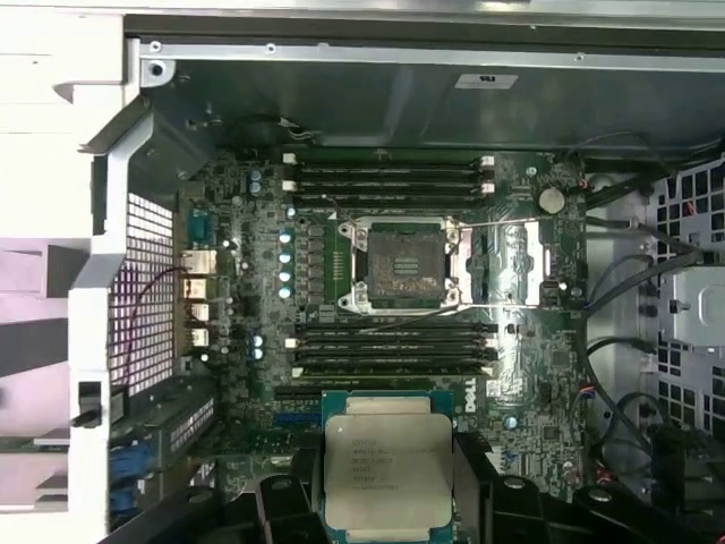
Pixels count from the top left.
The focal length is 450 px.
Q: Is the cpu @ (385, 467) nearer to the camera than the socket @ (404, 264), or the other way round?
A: the cpu
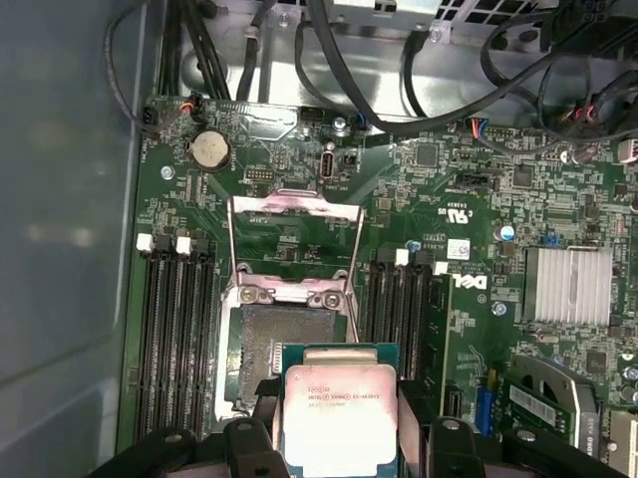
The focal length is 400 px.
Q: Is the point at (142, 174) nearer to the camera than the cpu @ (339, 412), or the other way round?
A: the cpu @ (339, 412)
